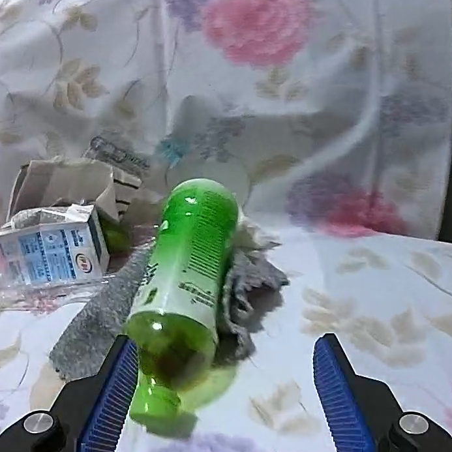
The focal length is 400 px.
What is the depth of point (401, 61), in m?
0.342
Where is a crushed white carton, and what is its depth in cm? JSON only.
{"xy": [50, 240], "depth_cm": 36.3}
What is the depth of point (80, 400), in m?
0.084
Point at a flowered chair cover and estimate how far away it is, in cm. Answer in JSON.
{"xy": [278, 57], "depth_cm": 36.6}
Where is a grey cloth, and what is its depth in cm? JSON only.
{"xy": [79, 352], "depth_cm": 30.0}
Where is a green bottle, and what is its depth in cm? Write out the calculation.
Position in the image: (170, 325)
Opposite edges: (137, 293), (217, 312)
Apparent span = sqrt((217 - 137)^2 + (312 - 293)^2) = 82 px
Physical span: about 5.8 cm
Depth = focal length * physical span / apparent span = 400 * 5.8 / 82 = 28.3 cm
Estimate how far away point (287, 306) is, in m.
0.343
